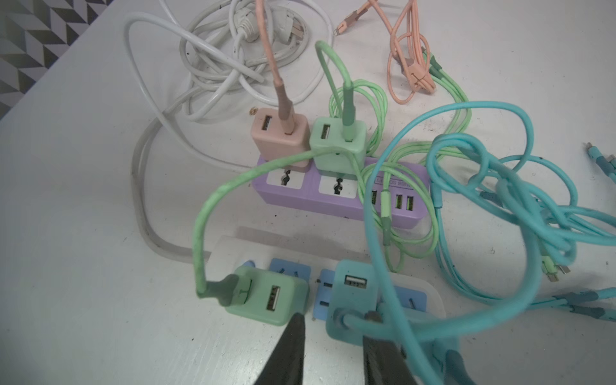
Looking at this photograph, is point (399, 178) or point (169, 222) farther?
point (169, 222)

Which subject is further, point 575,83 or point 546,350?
point 575,83

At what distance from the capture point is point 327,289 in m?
0.157

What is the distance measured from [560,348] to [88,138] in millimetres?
522

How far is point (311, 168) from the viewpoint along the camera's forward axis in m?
0.192

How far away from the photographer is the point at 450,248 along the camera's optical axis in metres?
0.191

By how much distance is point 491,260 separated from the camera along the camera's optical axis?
185mm

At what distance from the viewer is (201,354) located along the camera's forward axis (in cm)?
17.8

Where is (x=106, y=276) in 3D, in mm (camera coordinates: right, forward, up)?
(-216, 208, -68)

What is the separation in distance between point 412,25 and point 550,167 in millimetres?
197

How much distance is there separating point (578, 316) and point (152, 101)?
1.484 feet

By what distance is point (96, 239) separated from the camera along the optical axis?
0.729 feet

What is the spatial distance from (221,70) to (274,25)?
0.282 feet

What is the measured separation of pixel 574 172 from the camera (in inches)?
8.06

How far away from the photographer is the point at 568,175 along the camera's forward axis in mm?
204

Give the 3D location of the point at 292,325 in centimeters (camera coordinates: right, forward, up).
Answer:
(-1.4, 8.1, -4.4)

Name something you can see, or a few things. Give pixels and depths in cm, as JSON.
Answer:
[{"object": "teal plug", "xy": [353, 293], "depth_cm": 11.8}, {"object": "green plug", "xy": [266, 300], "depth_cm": 12.9}]
